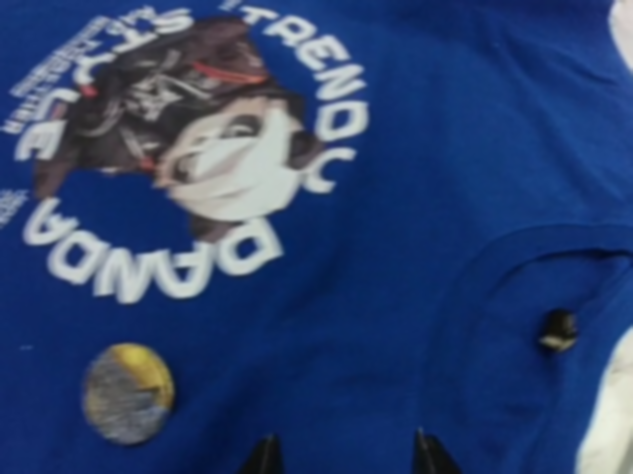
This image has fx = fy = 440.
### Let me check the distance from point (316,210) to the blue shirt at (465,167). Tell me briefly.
The segment joining point (316,210) and the blue shirt at (465,167) has a length of 80 millimeters.

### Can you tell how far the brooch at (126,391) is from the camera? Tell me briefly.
The camera is separated from the brooch at (126,391) by 168 millimeters.

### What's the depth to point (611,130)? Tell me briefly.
The z-distance from the camera to point (611,130) is 226 millimeters.

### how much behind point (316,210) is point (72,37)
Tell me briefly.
The depth gap between point (316,210) and the farther point (72,37) is 79 millimeters.

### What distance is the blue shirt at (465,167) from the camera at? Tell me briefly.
Looking through the camera, the blue shirt at (465,167) is about 215 millimeters away.

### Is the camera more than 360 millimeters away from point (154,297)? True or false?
False

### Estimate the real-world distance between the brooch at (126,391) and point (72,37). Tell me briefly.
The estimated distance from point (72,37) to the brooch at (126,391) is 274 millimeters.

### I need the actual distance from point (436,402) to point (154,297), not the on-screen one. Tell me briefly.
Going straight from point (436,402) to point (154,297) covers 129 millimeters.

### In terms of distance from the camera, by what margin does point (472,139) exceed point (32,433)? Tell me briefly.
The front-to-back separation from point (32,433) back to point (472,139) is 63 millimeters.

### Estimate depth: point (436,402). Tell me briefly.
From where the picture was taken, point (436,402) is about 163 millimeters away.

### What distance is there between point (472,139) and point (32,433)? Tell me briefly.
Point (472,139) and point (32,433) are 264 millimeters apart.

